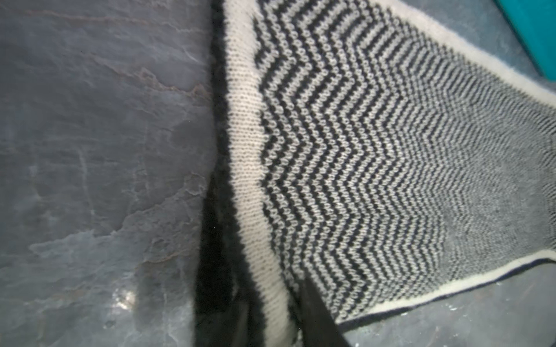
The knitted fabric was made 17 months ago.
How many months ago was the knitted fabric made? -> The knitted fabric was made 17 months ago.
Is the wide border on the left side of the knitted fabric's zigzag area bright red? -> No, it's cream or off-white.
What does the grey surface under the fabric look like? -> It looks like slate or stone, with uneven lighter and darker patches and thin vein-like lines.
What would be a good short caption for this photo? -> Knitted textile on a stone-like surface
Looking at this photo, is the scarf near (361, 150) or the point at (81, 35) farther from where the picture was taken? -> the scarf near (361, 150)
